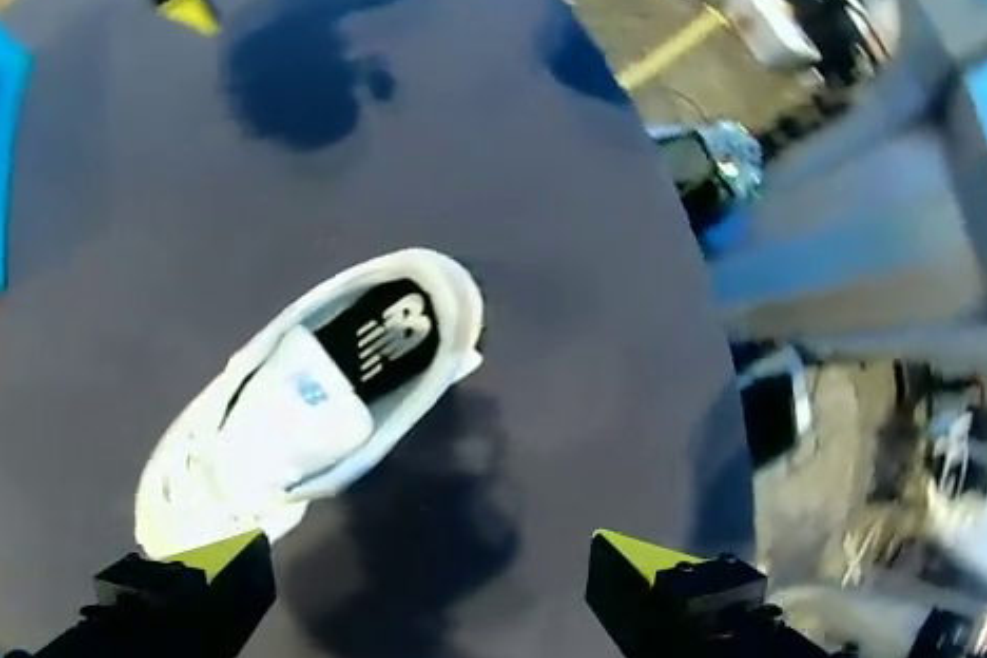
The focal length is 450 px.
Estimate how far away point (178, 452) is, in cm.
23.5
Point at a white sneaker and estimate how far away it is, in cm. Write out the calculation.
Position in the image: (325, 389)
Opposite edges: (247, 346), (362, 473)
Size in pixels = sqrt((362 - 247)**2 + (473 - 346)**2) = 171 px
Physical size ~ 9.1 cm
Depth = focal length * physical size / size in pixels = 450 * 9.1 / 171 = 23.9 cm
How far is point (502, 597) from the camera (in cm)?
31.6
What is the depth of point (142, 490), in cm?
24.4
